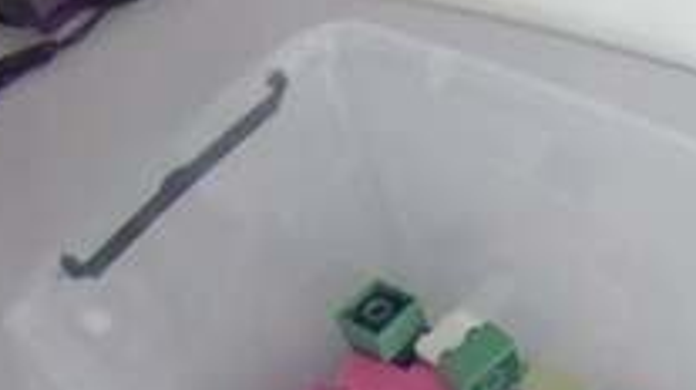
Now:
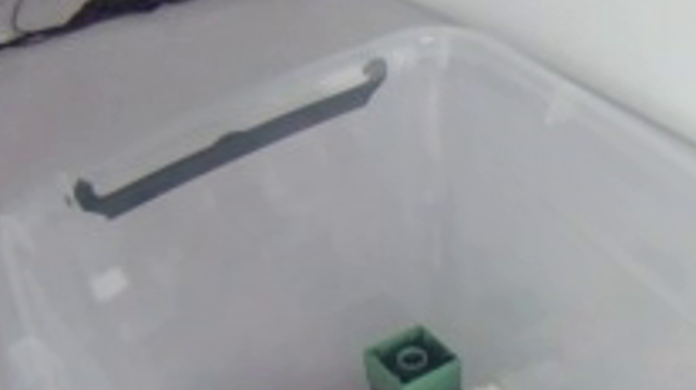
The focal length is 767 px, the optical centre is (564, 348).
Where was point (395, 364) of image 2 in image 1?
[364, 319]
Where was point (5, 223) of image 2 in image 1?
[14, 313]
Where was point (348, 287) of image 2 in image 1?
[307, 264]
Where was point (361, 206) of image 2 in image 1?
[299, 194]
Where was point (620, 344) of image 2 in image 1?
[546, 249]
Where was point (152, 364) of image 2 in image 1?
[165, 382]
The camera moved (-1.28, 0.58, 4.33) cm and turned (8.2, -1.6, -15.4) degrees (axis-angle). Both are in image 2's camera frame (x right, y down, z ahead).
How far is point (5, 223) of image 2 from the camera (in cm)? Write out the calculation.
Match in image 1: (14, 313)
Lens distortion: too large to triangulate
Depth ≈ 18.2 cm
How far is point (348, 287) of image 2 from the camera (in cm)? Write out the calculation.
Match in image 1: (307, 264)
Lens distortion: too large to triangulate
Depth ≈ 30.8 cm
